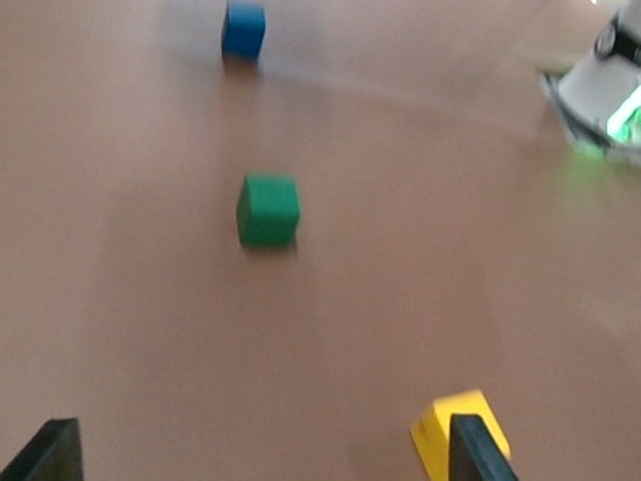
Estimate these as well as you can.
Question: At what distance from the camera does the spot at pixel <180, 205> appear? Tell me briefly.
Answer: The depth of the spot at pixel <180, 205> is 62 centimeters.

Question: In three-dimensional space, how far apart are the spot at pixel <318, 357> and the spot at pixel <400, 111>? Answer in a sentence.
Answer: The segment joining the spot at pixel <318, 357> and the spot at pixel <400, 111> has a length of 42 centimeters.

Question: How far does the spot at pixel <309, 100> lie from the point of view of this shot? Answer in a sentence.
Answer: The camera sees the spot at pixel <309, 100> at a depth of 80 centimeters.

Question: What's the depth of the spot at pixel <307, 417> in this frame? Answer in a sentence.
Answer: Relative to the camera, the spot at pixel <307, 417> sits at a depth of 51 centimeters.

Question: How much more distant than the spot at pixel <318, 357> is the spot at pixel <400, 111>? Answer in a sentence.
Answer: The spot at pixel <400, 111> is farther from the camera than the spot at pixel <318, 357> by 29 centimeters.

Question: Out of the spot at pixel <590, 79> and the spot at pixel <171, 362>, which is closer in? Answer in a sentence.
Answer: The spot at pixel <590, 79> and the spot at pixel <171, 362> differ in depth, and the closer of them is the spot at pixel <171, 362>.

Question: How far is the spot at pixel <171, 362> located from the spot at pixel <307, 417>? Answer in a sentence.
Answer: Measured in 3D, the distance from the spot at pixel <171, 362> to the spot at pixel <307, 417> is 12 centimeters.

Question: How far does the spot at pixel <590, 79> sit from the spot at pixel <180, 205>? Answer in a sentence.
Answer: Going straight from the spot at pixel <180, 205> to the spot at pixel <590, 79> covers 69 centimeters.

